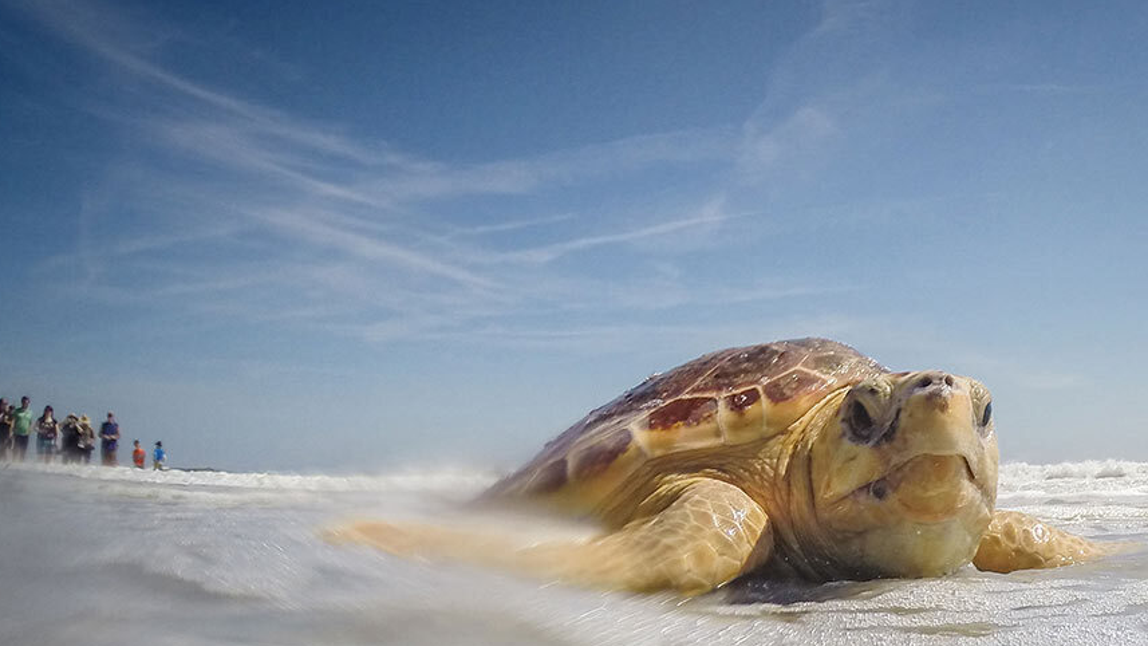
> whats closer to the camera point (647, 579) or the turtle shell
point (647, 579)
> Quick check: how far is the turtle shell at pixel (690, 413) from point (761, 426)? Roughly is fine.
0.1 m
> Please determine how far apart point (772, 476) and point (647, 579) are. Roughly is fine.
0.3 m
